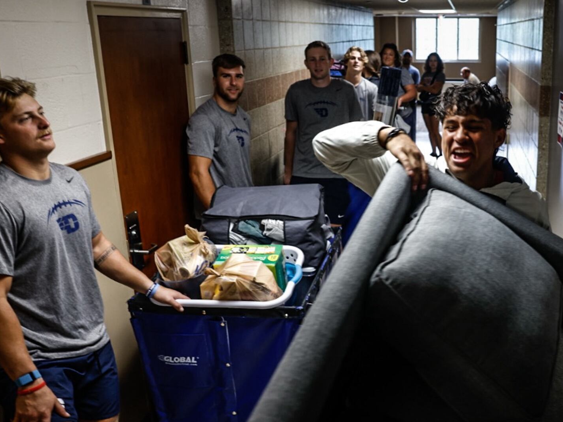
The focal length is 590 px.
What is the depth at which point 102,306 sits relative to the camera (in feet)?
6.94

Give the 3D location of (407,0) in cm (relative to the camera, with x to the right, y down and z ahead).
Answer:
(184, -308, 863)

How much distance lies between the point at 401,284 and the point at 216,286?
1382mm

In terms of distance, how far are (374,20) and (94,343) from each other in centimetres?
1642

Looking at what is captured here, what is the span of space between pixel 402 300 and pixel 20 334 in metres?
1.28

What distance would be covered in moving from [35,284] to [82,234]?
0.25m

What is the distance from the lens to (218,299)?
2191 millimetres

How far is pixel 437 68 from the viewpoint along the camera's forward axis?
939 cm

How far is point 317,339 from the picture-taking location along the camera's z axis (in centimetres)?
69

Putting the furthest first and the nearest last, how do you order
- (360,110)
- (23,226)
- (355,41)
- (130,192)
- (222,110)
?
(355,41)
(360,110)
(222,110)
(130,192)
(23,226)

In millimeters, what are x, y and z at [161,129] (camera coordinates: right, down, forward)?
(-657, -449, 3238)

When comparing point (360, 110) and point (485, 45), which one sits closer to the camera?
point (360, 110)

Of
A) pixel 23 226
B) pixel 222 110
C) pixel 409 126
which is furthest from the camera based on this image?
pixel 409 126

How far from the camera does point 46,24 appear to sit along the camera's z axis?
233 cm

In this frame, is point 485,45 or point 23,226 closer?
point 23,226

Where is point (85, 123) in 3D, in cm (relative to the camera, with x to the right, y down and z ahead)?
(-85, -38, 256)

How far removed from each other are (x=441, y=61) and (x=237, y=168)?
7.03 meters

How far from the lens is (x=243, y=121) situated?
11.8ft

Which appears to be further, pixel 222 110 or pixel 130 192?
pixel 222 110

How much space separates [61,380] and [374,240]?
135cm

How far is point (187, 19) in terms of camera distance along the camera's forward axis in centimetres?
351

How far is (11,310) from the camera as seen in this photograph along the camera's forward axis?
1708 millimetres

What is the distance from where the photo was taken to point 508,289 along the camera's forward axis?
101 centimetres
